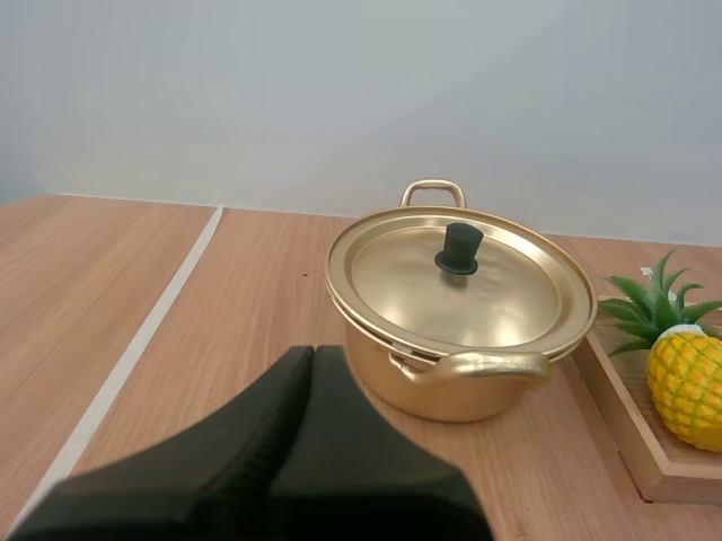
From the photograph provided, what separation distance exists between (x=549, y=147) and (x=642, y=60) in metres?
0.108

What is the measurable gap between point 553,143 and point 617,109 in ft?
0.218

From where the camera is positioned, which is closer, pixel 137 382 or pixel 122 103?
pixel 137 382

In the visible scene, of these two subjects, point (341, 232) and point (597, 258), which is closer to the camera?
point (341, 232)

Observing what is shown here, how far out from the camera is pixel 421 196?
1.582 ft

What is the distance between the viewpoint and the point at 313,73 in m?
0.420

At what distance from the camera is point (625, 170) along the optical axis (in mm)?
465

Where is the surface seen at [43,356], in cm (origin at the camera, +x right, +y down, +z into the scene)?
(-22.0, 5.9, 29.3)

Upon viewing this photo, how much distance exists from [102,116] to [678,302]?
54.1 centimetres

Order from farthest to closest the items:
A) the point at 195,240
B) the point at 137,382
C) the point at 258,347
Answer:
the point at 195,240 → the point at 258,347 → the point at 137,382

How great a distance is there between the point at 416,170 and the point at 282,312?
0.713 feet

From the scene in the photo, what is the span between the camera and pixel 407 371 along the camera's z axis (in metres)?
0.237

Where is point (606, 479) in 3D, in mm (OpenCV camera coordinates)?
(137, 122, 251)

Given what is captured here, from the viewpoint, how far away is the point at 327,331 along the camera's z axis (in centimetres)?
34.1

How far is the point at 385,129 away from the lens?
0.447 m

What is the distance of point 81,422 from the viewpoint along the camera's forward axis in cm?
25.4

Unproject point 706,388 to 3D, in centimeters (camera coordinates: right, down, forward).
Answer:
(18.6, 6.5, 23.9)

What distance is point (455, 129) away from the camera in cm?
44.6

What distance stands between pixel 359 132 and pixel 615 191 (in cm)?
28.6

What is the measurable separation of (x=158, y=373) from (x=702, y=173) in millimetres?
555

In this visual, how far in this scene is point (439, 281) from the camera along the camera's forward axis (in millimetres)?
271

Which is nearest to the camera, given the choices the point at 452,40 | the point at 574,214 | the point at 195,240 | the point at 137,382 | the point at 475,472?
the point at 475,472
